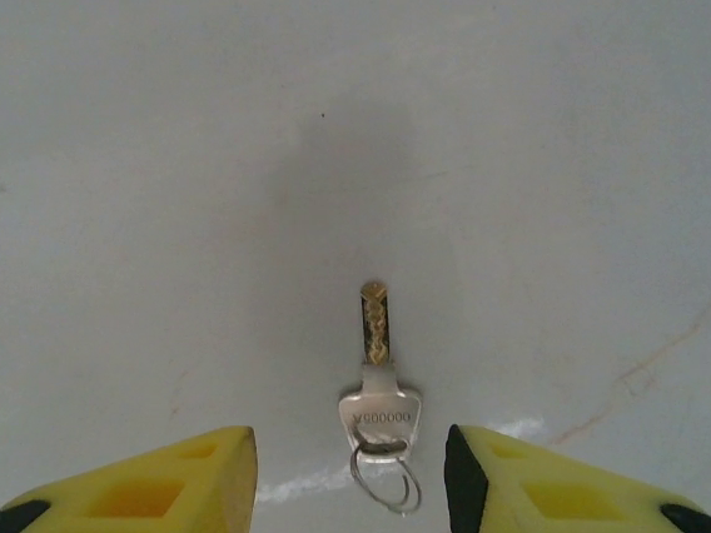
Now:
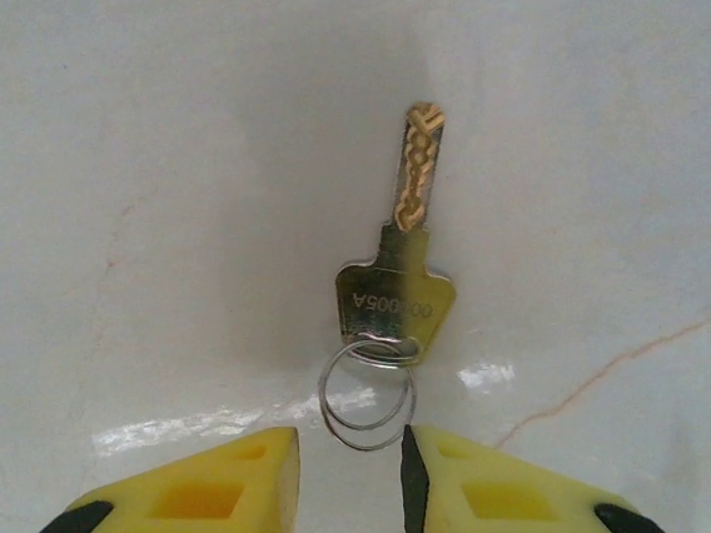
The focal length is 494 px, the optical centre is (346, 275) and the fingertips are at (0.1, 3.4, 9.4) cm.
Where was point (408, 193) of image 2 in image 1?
[374, 340]
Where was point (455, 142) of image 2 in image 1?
[399, 297]
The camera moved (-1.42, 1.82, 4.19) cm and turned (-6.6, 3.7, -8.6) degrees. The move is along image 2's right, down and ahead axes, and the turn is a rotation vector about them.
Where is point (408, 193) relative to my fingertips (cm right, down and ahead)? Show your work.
In image 1: (374, 340)
Lens distortion: small
With the camera's turn undone = (374, 340) rotated by (6.6, -3.7, 8.6) degrees = (336, 284)
Parallax in y = 284 - 193 = 91 px
Pixels from centre = 284 - 275 = 9 px
Depth = (focal length · move down - pixels from centre · move ahead) / parallax = (494 · 1.82 - 9 · 4.19) / 91 = (899.08 - 37.71) / 91 = 861.37 / 91 = 9.5 cm
Right of the camera = (x - centre x) · depth / focal length = (408 - 346) · 9.5 / 494 = 1.2 cm
Down from the camera = (y - centre y) · depth / focal length = (193 - 275) · 9.5 / 494 = -1.6 cm
Offset = (right, down, depth) - fingertips = (1.2, -1.6, 9.5) - (0.1, 3.4, 9.4) = (1.1, -5.0, 0.1) cm
Would closing now pinch that exact spot? no
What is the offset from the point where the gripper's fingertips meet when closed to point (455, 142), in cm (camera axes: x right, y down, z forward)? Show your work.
In image 1: (399, 297)
Lens distortion: small
With the camera's turn undone = (399, 297) rotated by (6.6, -3.7, 8.6) degrees = (367, 246)
Parallax in y = 246 - 142 = 104 px
Pixels from centre = 246 - 275 = -29 px
Depth = (focal length · move down - pixels from centre · move ahead) / parallax = (494 · 1.82 - (-29) · 4.19) / 104 = (899.08 - (-121.51)) / 104 = 1020.59 / 104 = 9.8 cm
Right of the camera = (x - centre x) · depth / focal length = (455 - 346) · 9.8 / 494 = 2.2 cm
Down from the camera = (y - centre y) · depth / focal length = (142 - 275) · 9.8 / 494 = -2.6 cm
Offset = (right, down, depth) - fingertips = (2.2, -2.6, 9.8) - (0.1, 3.4, 9.4) = (2.1, -6.0, 0.4) cm
Would closing now pinch that exact spot? no
